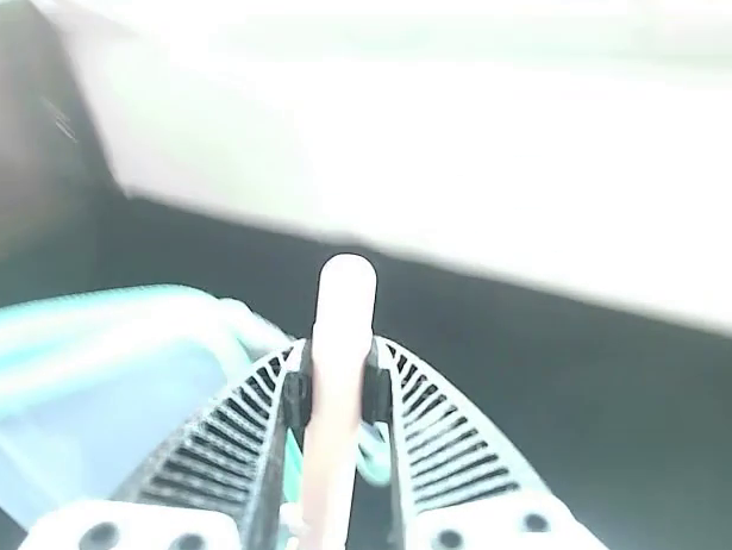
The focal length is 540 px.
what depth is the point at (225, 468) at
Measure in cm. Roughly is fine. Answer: Around 9 cm.
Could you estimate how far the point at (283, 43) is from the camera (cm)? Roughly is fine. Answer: Its depth is about 49 cm.
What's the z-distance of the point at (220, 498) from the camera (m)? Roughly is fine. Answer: About 0.09 m.
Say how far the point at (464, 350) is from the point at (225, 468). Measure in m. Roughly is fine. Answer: 0.42 m
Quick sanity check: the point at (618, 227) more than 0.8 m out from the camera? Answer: No.
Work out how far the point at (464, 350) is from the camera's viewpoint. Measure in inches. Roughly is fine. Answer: The point at (464, 350) sits about 20 in away.
